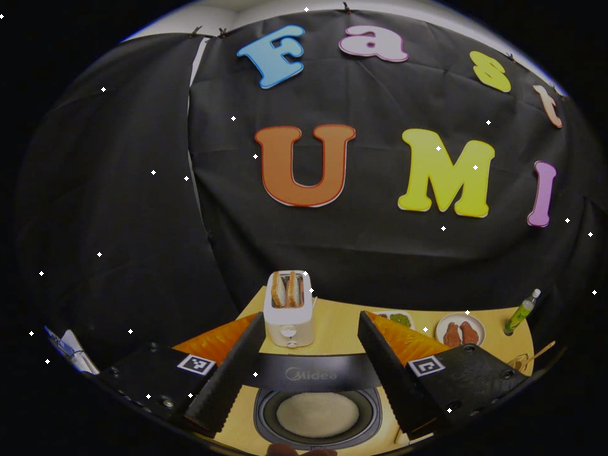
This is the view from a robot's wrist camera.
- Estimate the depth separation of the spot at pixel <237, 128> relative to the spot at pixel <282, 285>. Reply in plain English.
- The spot at pixel <237, 128> is farther from the camera than the spot at pixel <282, 285> by 7.6 centimeters.
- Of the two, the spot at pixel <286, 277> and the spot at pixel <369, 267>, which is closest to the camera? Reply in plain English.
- In the comparison between the spot at pixel <286, 277> and the spot at pixel <369, 267>, the closer to the camera is the spot at pixel <286, 277>.
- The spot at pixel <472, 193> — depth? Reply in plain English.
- The camera sees the spot at pixel <472, 193> at a depth of 46.7 centimeters.
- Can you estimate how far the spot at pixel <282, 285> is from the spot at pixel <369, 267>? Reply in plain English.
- Between the spot at pixel <369, 267> and the spot at pixel <282, 285>, the distance is 30.7 centimeters.
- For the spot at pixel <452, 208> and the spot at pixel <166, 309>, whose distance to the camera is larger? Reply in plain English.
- In terms of distance to the camera, between the spot at pixel <452, 208> and the spot at pixel <166, 309> the larger belongs to the spot at pixel <166, 309>.
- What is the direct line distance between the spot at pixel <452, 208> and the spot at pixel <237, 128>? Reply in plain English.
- In the real scene, the spot at pixel <452, 208> and the spot at pixel <237, 128> are separated by 75.8 centimeters, point to point.
